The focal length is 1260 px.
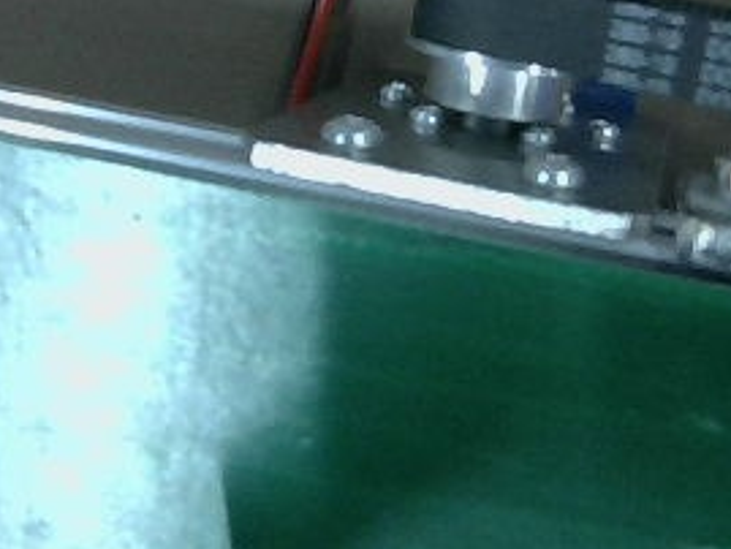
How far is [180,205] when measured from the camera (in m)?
0.149

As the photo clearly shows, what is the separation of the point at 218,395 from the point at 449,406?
2.9 cm

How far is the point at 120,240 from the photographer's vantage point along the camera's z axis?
0.152 m

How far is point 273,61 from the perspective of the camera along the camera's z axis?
0.214 m

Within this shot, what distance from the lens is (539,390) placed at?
144 mm

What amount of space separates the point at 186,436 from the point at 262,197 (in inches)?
1.30

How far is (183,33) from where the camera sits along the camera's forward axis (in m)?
0.217

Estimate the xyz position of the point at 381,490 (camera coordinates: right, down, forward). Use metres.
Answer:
(0.002, 0.026, 0.153)

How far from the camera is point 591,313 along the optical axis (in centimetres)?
14.0

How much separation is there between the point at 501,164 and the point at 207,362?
0.142 feet

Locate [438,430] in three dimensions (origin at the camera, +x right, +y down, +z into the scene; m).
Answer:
(0.009, 0.018, 0.149)

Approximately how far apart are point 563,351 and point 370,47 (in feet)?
0.278

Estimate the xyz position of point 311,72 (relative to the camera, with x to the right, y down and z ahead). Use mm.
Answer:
(-9, -34, 209)

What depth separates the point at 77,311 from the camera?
15.6 cm

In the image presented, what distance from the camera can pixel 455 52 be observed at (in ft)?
0.538

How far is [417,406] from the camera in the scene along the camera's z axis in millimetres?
149

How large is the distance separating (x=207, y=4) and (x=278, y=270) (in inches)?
3.24

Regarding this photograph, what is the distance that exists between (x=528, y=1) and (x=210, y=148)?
1.73 inches
